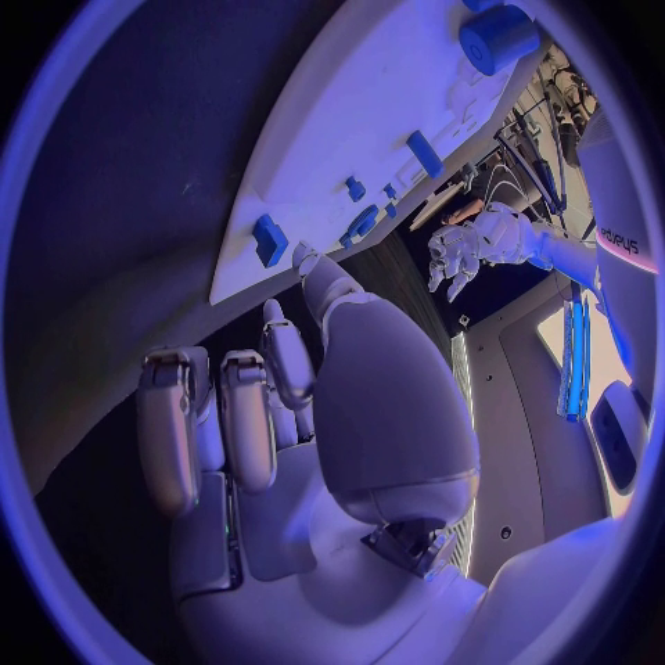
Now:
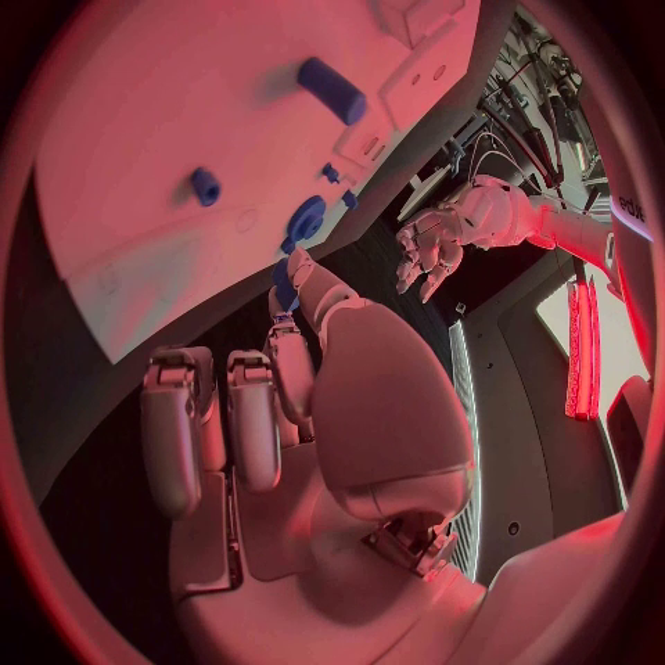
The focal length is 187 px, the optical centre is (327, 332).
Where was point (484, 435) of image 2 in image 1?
[480, 444]
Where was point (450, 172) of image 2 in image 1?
[463, 189]
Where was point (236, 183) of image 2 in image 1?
[347, 188]
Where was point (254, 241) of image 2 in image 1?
[329, 231]
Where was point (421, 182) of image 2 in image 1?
[435, 197]
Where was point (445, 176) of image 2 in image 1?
[457, 192]
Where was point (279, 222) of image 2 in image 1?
[347, 220]
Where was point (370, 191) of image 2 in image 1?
[401, 204]
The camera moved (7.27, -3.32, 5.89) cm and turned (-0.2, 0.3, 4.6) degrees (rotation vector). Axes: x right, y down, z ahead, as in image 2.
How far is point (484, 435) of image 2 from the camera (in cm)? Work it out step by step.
Match in image 1: (480, 444)
Lens distortion: too large to triangulate
Depth by eye ≈ 121.9 cm
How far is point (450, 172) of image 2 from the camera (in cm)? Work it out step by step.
Match in image 1: (463, 189)
Lens distortion: too large to triangulate
Depth by eye ≈ 108.1 cm
